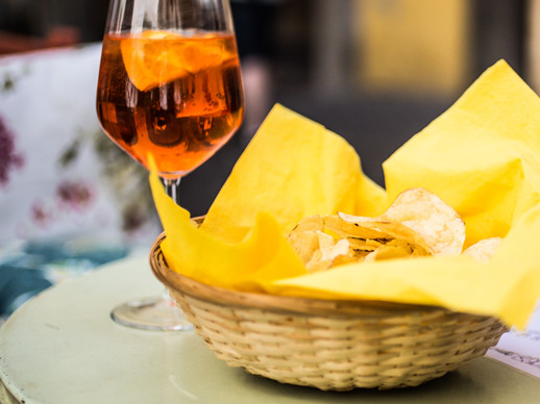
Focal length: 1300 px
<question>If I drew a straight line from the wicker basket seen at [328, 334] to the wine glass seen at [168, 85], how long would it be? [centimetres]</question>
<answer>22.5 centimetres</answer>
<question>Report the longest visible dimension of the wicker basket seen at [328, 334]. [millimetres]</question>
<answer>172 millimetres</answer>
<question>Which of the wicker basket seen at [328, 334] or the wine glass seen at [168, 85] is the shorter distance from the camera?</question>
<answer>the wicker basket</answer>
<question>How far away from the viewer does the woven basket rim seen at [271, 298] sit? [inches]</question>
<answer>24.6 inches</answer>
